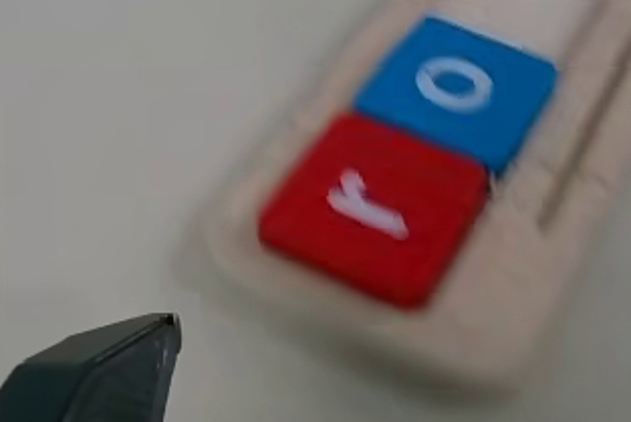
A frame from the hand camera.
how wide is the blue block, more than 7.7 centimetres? Nope.
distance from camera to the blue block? 14.9 centimetres.
